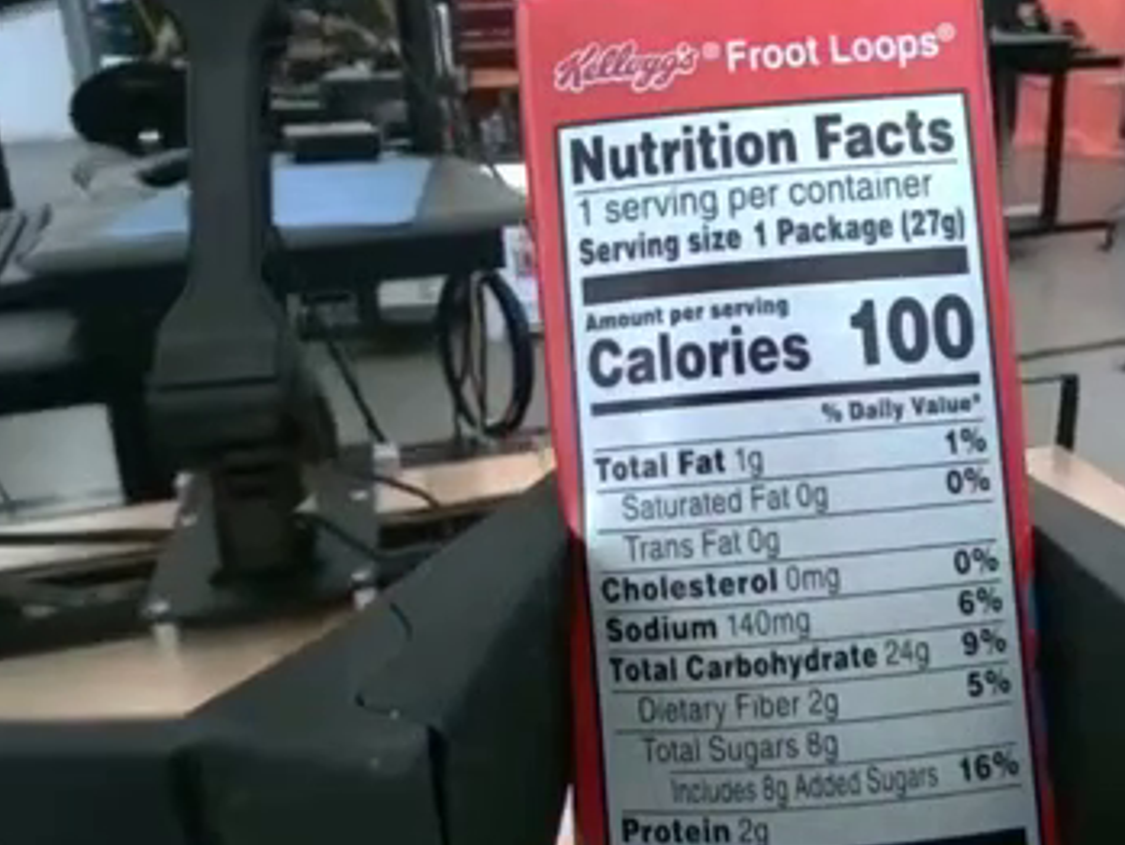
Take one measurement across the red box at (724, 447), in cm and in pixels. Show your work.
Physical size ≈ 3.9 cm
Opposite edges: (557, 460), (1020, 426)
Apparent size = √((1020 - 557)² + (460 - 426)²) = 464 px
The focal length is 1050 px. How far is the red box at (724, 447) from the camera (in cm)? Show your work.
Depth = focal length × physical size / apparent size = 1050 × 3.9 / 464 = 8.8 cm
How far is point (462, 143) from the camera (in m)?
1.437
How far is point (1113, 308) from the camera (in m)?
3.848
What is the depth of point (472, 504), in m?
0.692
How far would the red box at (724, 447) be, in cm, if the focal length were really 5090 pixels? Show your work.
Depth = focal length × physical size / apparent size = 5090 × 3.9 / 464 = 42.8 cm
